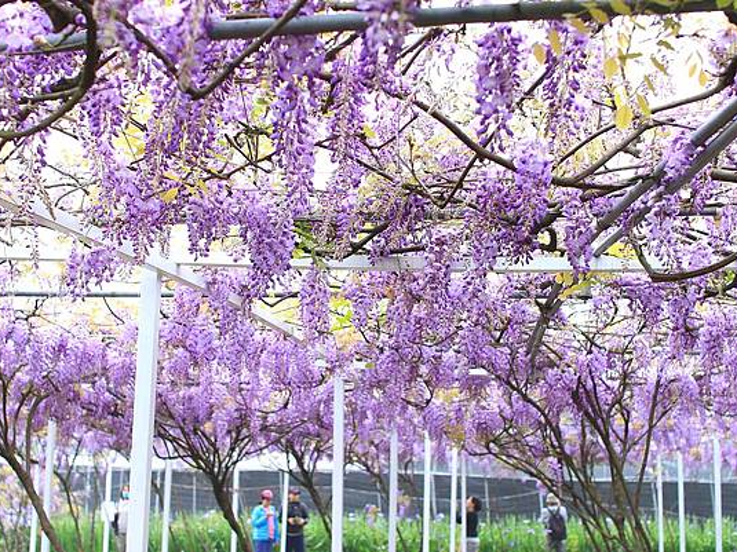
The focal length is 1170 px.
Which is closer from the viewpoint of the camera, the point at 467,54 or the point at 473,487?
the point at 467,54

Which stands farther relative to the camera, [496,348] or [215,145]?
[496,348]

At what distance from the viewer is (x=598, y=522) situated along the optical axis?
8.09 meters

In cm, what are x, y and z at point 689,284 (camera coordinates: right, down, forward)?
(139, 4, 511)

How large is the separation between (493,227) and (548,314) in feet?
5.82

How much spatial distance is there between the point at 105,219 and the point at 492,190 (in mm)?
1355

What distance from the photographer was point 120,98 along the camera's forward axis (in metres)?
2.91

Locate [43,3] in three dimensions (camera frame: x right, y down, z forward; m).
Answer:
(-0.61, -0.51, 2.20)

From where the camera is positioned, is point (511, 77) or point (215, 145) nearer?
point (511, 77)

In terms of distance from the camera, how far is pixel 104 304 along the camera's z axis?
27.5 feet

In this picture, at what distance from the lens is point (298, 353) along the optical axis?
8509mm

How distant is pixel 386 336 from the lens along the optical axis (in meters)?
7.74

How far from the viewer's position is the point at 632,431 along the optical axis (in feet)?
45.4

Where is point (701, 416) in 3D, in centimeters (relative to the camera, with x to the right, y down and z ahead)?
(314, 133, 1110)

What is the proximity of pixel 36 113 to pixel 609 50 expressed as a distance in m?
1.47

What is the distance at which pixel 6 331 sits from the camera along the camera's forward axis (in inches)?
303

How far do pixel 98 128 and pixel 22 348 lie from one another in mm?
5272

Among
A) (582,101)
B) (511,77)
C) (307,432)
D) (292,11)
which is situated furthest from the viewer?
(307,432)

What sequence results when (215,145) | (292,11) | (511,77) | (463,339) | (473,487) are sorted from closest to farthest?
1. (292,11)
2. (511,77)
3. (215,145)
4. (463,339)
5. (473,487)

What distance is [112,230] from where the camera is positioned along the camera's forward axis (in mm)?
3784

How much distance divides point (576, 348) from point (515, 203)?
14.5 feet

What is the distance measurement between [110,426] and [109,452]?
9.27ft

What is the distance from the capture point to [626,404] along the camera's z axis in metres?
10.2
